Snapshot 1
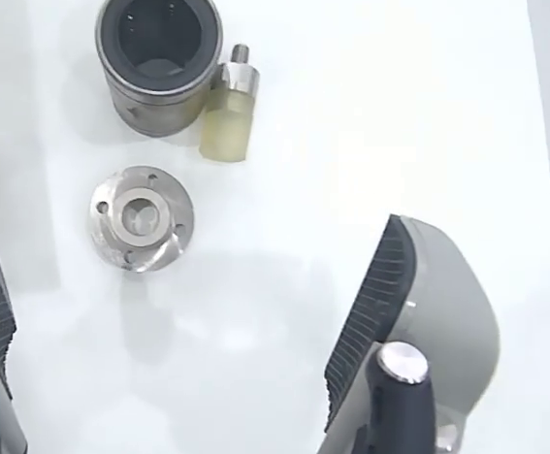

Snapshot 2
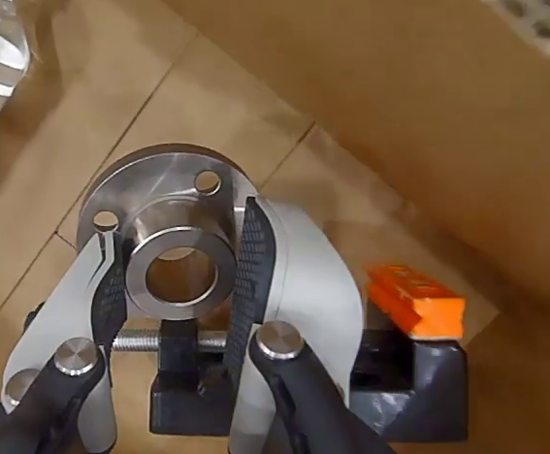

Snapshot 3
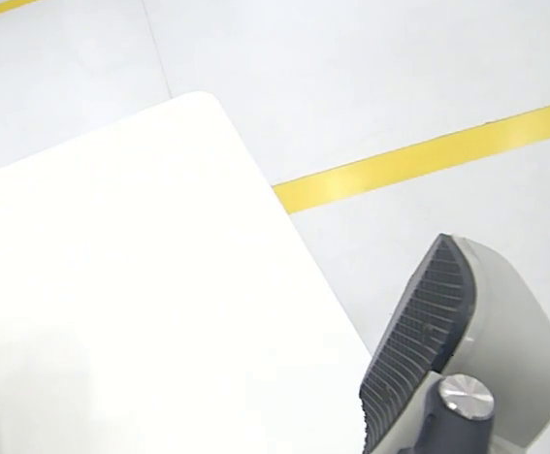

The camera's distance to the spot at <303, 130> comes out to 1322 millimeters.
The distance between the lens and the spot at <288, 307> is 382 millimeters.
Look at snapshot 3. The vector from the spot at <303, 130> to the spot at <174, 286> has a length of 989 millimeters.
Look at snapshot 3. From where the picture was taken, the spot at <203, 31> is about 1626 millimeters away.
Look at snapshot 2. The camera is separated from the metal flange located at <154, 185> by 143 millimeters.
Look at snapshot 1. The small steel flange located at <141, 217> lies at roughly 234 millimeters from the camera.
